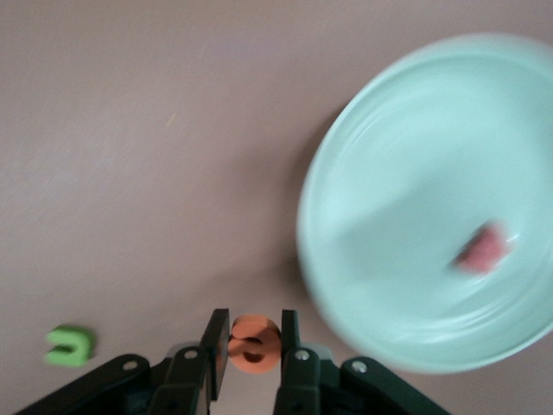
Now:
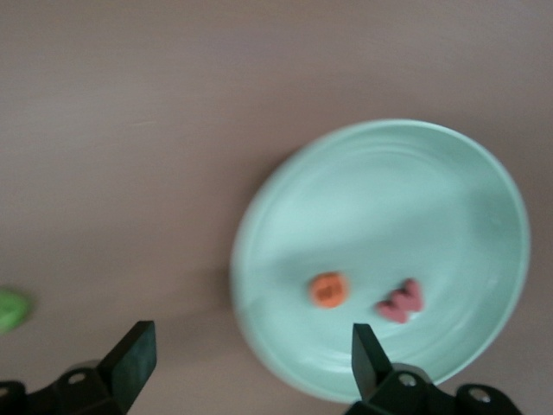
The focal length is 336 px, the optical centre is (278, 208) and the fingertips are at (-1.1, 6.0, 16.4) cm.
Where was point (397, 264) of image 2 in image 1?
[465, 213]
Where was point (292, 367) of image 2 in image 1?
[387, 347]
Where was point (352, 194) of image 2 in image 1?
[400, 148]
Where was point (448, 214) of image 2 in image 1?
[508, 147]
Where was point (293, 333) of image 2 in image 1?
[372, 310]
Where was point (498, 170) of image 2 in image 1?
out of view
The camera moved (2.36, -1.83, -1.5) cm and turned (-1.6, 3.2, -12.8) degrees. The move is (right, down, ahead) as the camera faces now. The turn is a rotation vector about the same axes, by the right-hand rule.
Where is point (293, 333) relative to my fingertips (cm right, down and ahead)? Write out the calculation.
Same point in image 1: (372, 310)
Lens distortion: small
Corrected for the turn = (372, 310) rotated by (1.6, -3.2, 12.8) degrees = (328, 315)
Shift in x = 328 - 293 = 35 px
Pixels from centre = 328 - 278 = 50 px
Depth = (focal length × move right - pixels from centre × move ahead) / shift = (336 × 2.36 - 50 × (-1.5)) / 35 = (792.96 - (-75)) / 35 = 867.96 / 35 = 24.8 cm
Right of the camera = (x - centre x) × depth / focal length = (293 - 278) × 24.8 / 336 = 1.1 cm
Down from the camera = (y - centre y) × depth / focal length = (333 - 208) × 24.8 / 336 = 9.2 cm
Offset = (right, down, depth) - fingertips = (1.1, 9.2, 24.8) - (-1.1, 6.0, 16.4) = (2.2, 3.2, 8.4) cm
Between the fingers? no
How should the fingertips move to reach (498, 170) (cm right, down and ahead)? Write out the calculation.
Same point in image 1: out of view, so can't triangulate
Depth ≈ 21.2 cm
Right of the camera ≈ 14.1 cm
Down from the camera ≈ -2.4 cm
Offset = (right, down, depth) - fingertips = (14.1, -2.4, 21.2) - (-1.1, 6.0, 16.4) = (15.2, -8.4, 4.8) cm
Between the fingers? no
